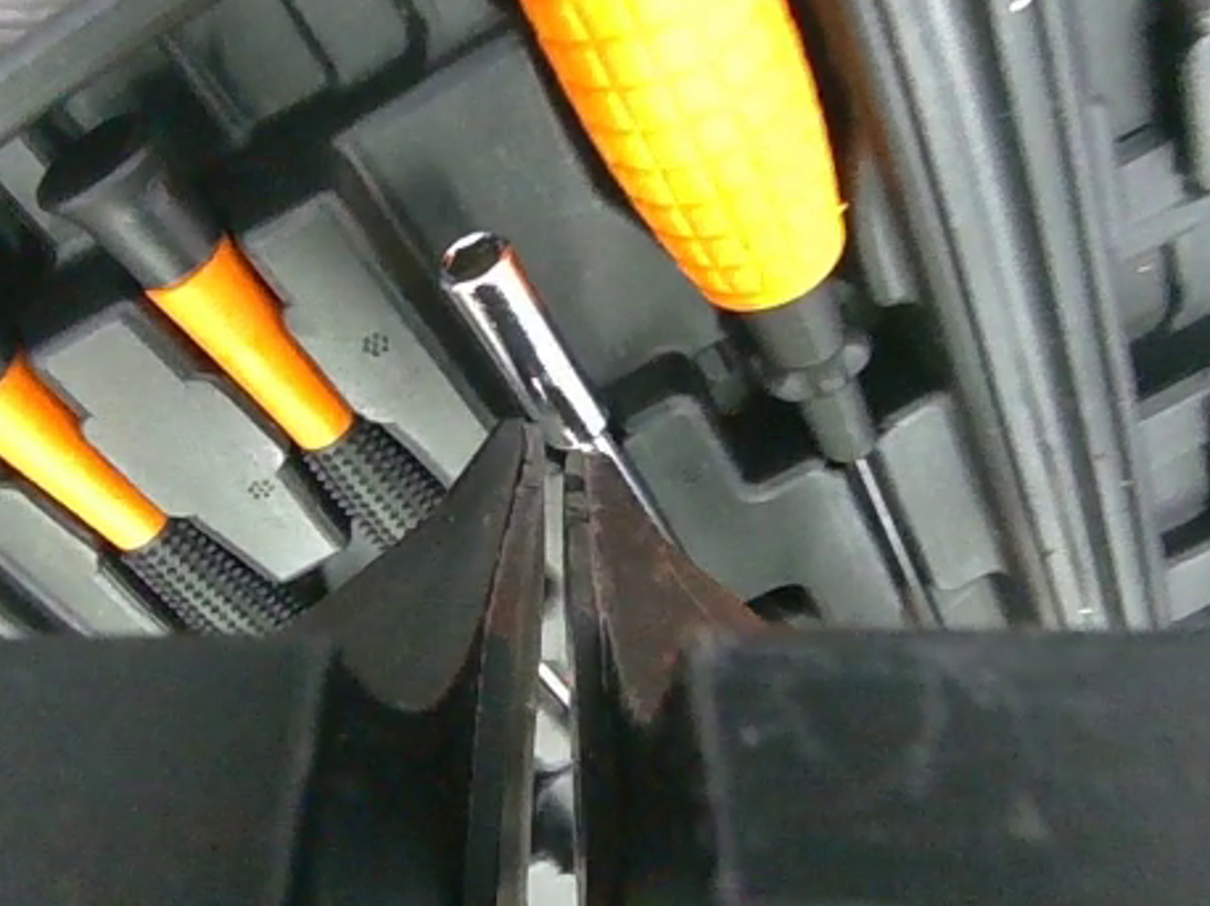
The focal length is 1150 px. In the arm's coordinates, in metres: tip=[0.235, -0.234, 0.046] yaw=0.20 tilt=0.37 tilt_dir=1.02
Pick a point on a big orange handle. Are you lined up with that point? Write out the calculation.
Big orange handle: at (664, 62)
Where the gripper would land: (525, 412)
Offset right in the picture ≈ 0.014 m
Offset up in the picture ≈ 0.053 m
Picture right, in the arm's axes = (cos(yaw), sin(yaw)) = (cos(0.20), sin(0.20)) = (0.980, 0.199)
Picture up, in the arm's axes = (-sin(yaw), cos(yaw)) = (-0.199, 0.980)
Move = offset right × picture right + offset up × picture up = 0.014 × (0.980, 0.199) + 0.053 × (-0.199, 0.980) = (0.003, 0.055) m
Target = tip + move = (0.235, -0.234) + (0.003, 0.055) = (0.238, -0.179) m
Distance to move = √(0.003² + 0.055²) = 0.055 m
Lined up (within 0.02 m)? 0.055 ≥ 0.02, so no
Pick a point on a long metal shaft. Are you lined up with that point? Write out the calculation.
Long metal shaft: at (511, 313)
Where the gripper would land: (525, 412)
Offset right in the picture ≈ -0.003 m
Offset up in the picture ≈ 0.018 m
Picture right, in the arm's axes = (cos(yaw), sin(yaw)) = (cos(0.20), sin(0.20)) = (0.980, 0.199)
Picture up, in the arm's axes = (-sin(yaw), cos(yaw)) = (-0.199, 0.980)
Move = offset right × picture right + offset up × picture up = -0.003 × (0.980, 0.199) + 0.018 × (-0.199, 0.980) = (-0.007, 0.017) m
Target = tip + move = (0.235, -0.234) + (-0.007, 0.017) = (0.228, -0.217) m
Distance to move = √((-0.007)² + 0.017²) = 0.018 m
Lined up (within 0.02 m)? 0.018 < 0.02, so yes
